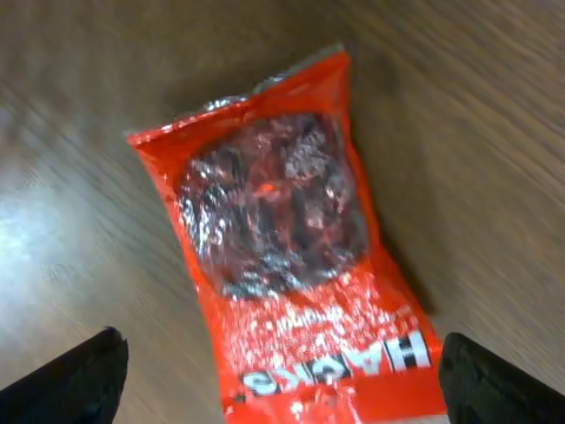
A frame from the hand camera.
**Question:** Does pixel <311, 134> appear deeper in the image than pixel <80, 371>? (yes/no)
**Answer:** Yes

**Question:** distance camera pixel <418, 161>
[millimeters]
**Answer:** Around 185 mm

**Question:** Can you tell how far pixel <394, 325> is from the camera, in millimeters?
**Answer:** Around 168 mm

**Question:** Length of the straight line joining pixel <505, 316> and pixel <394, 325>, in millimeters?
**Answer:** Around 57 mm

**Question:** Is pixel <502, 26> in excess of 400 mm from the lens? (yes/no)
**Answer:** No

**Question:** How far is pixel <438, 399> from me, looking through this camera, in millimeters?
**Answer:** Around 173 mm

